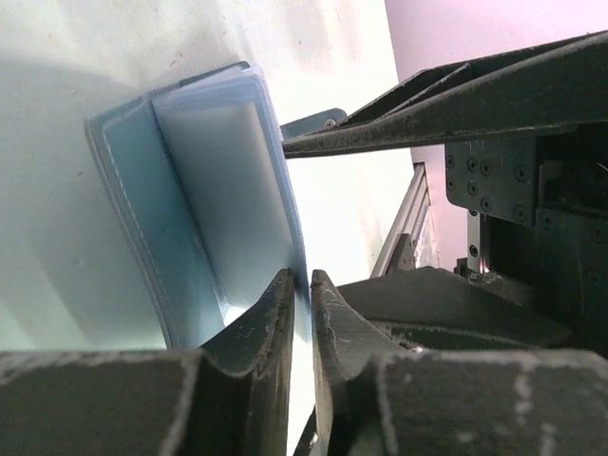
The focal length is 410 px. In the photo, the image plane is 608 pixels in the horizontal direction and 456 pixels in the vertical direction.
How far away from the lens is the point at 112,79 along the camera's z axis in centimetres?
15.0

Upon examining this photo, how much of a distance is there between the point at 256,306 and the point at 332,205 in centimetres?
22.9

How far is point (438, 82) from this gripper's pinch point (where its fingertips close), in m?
0.090

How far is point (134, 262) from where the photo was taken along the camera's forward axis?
153mm

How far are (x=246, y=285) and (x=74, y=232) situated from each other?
6.6 cm

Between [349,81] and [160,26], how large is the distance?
0.244 m

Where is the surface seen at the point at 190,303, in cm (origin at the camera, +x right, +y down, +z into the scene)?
(-4.5, 3.0, 16.3)

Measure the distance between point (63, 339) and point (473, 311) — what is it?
138mm

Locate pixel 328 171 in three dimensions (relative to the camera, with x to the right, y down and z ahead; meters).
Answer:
(0.019, -0.045, 0.328)

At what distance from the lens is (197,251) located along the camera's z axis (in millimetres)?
168

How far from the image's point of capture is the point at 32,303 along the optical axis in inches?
4.73

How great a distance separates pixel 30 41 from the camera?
12.4 centimetres

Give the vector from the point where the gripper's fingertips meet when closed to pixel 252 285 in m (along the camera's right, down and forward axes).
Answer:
(-0.020, 0.005, 0.017)

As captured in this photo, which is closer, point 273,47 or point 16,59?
point 16,59

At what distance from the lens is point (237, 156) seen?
13.5 centimetres

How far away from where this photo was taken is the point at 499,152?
0.154 m

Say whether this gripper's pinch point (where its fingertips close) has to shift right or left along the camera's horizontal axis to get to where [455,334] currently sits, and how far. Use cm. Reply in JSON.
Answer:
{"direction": "right", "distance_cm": 5.3}

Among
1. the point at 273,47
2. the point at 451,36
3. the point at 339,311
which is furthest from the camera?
the point at 451,36

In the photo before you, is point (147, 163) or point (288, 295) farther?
point (147, 163)

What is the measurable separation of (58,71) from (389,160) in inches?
16.39

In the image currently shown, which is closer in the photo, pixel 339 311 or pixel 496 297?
pixel 339 311

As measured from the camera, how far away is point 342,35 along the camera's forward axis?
0.380m

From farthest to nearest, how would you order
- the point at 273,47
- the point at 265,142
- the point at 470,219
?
the point at 273,47
the point at 470,219
the point at 265,142

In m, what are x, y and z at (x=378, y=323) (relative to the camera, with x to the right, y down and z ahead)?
(0.027, 0.035, 0.150)

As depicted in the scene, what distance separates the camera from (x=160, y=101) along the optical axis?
0.498 feet

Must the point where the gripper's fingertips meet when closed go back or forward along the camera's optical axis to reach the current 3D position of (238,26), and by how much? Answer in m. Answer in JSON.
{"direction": "forward", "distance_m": 0.077}

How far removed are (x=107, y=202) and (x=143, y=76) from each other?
0.181 ft
